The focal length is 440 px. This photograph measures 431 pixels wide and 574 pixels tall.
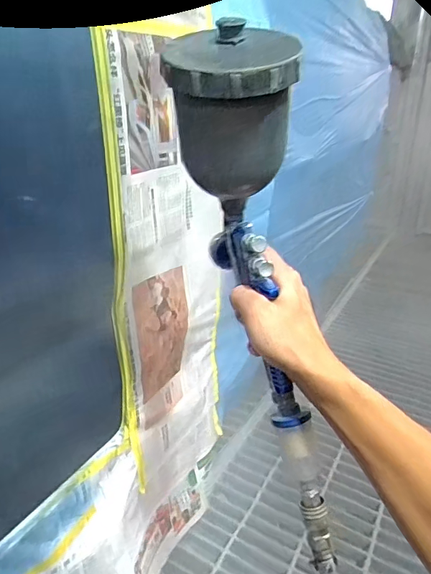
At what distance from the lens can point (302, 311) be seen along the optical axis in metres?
0.372

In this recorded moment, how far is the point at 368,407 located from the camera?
0.337 m

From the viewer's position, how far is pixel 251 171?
1.157 ft

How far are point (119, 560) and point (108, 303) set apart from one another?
16.57 inches

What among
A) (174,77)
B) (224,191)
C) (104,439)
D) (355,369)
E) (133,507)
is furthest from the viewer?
(355,369)

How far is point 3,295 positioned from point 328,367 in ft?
1.380

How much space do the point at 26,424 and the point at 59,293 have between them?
0.550 feet

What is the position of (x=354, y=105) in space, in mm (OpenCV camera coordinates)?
(493, -646, 1555)

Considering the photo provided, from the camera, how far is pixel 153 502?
803mm

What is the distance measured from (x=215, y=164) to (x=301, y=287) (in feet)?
0.427

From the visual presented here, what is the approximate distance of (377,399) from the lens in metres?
0.343

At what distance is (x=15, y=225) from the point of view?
55.6 centimetres

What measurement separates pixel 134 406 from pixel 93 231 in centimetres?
29.1

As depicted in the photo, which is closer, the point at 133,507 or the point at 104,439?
the point at 104,439

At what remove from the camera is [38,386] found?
0.556m

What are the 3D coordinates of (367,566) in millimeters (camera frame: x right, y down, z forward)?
(325, 599, 939)

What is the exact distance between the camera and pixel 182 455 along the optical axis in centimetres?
88.1

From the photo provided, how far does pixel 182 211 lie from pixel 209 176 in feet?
1.074

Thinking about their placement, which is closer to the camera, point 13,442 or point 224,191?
point 224,191

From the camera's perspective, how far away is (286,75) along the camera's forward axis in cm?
30.1

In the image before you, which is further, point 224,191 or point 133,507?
point 133,507

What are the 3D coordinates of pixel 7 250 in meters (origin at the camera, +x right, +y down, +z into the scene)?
(-0.265, -0.047, 0.559)

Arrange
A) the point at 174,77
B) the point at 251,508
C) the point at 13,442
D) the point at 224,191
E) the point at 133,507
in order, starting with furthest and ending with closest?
the point at 251,508 > the point at 133,507 > the point at 13,442 > the point at 224,191 > the point at 174,77
